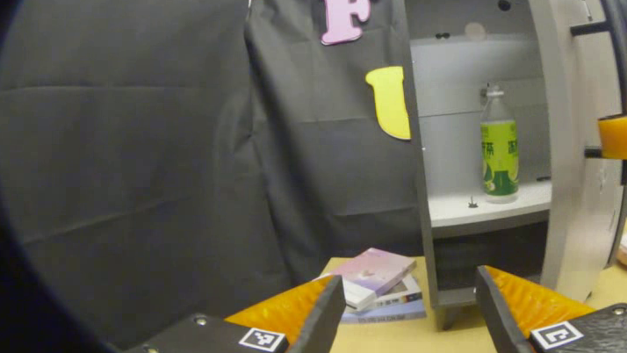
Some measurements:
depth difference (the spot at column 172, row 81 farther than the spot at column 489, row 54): 0.327 m
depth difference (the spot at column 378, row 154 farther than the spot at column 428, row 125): 0.384 m
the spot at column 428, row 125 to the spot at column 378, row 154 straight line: 0.389 m
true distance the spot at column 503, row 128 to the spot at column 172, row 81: 0.989 m
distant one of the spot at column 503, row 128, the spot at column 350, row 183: the spot at column 350, row 183
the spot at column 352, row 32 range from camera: 1.008 m
